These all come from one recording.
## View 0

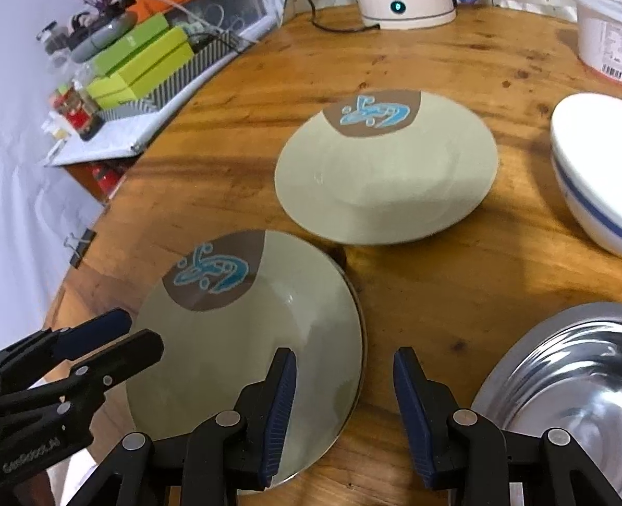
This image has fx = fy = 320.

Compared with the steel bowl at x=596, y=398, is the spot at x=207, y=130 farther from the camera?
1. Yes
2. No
1
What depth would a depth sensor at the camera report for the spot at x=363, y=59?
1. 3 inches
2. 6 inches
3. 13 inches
3
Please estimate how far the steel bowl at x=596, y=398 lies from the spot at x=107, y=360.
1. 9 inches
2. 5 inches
1
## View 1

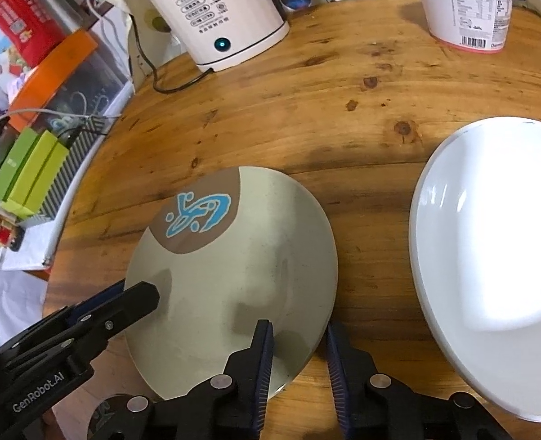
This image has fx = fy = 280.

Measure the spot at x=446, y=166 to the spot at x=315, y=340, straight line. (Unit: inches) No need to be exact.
3 inches.
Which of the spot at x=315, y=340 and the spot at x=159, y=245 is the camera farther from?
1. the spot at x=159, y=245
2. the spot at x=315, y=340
1
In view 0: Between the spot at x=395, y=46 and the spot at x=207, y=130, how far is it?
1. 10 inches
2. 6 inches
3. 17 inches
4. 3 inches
1
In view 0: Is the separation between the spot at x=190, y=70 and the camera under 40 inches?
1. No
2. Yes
2
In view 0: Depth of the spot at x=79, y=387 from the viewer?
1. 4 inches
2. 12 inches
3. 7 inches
1
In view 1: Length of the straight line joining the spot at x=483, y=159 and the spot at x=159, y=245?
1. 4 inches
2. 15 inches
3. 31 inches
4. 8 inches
4
